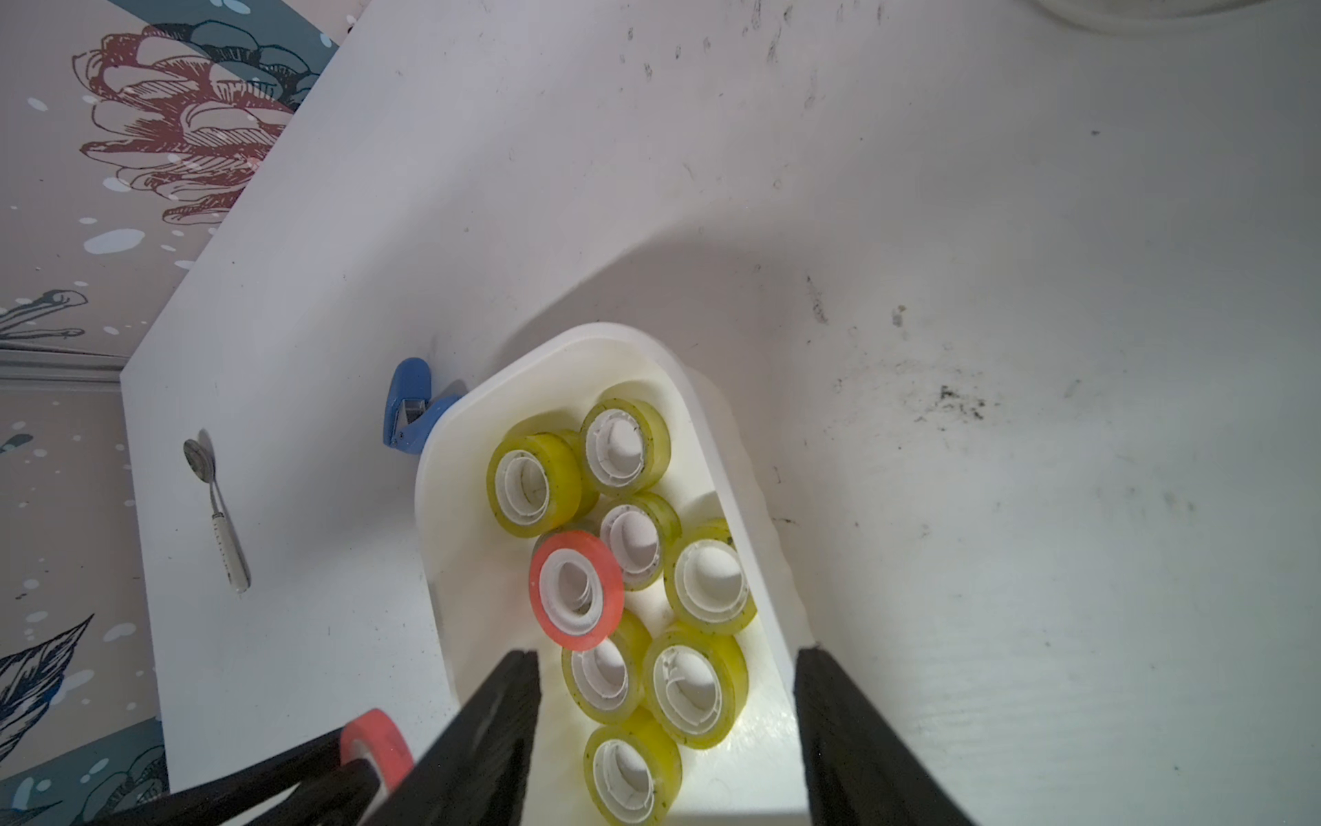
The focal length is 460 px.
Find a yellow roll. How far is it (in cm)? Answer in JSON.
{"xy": [694, 666], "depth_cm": 22.4}
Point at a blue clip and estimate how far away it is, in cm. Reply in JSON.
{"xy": [415, 411], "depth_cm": 31.7}
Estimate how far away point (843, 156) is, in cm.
19.8
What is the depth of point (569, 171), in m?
0.268
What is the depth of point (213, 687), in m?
0.490
